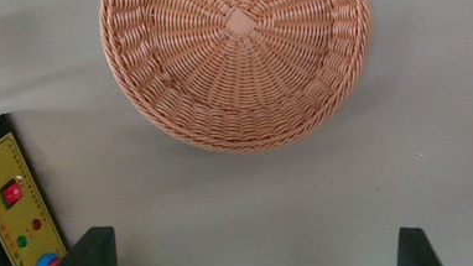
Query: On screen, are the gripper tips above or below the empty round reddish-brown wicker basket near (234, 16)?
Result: below
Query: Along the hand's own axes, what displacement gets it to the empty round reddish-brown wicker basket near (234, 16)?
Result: left 2.3 in, up 2.4 in, forward 16.1 in
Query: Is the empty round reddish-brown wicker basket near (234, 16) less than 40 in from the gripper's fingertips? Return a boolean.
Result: true
